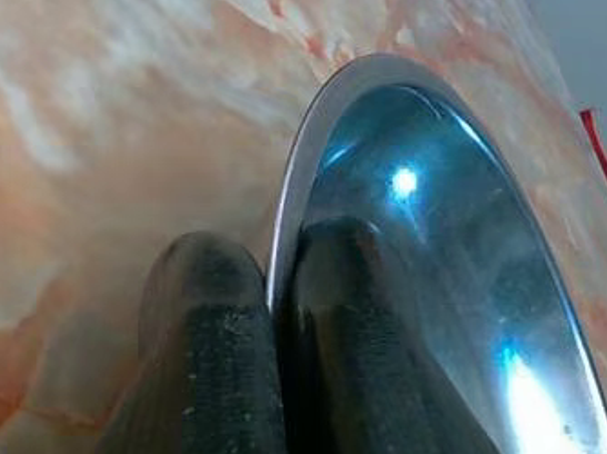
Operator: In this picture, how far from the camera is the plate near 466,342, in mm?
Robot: about 229mm
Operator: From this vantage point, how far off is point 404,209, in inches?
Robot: about 8in
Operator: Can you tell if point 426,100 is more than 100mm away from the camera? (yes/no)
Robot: yes
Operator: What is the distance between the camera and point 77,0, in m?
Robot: about 0.19m
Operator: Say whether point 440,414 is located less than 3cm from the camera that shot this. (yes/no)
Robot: no
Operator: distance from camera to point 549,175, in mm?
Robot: about 497mm
